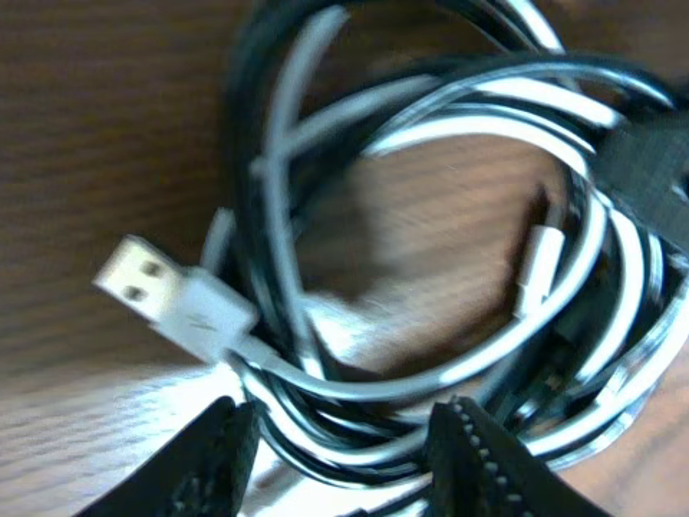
From the wrist cam's point of view, where is the coil at (x=458, y=246) relative to the gripper's aim, horizontally and vertically, in cm? No need to be exact.
=> right: 3 and up: 2
How far to go forward till I'm level with the coil at (x=458, y=246), in cm? No need to be exact. Number only.
=> 4
By how much, and which way, is the white USB plug at (x=171, y=303) off to the side of the gripper, in cm? No need to be exact.
=> left: 3
i need the depth for the white USB plug at (x=171, y=303)
(Unit: cm) No need to be exact. Number only.
=> 8
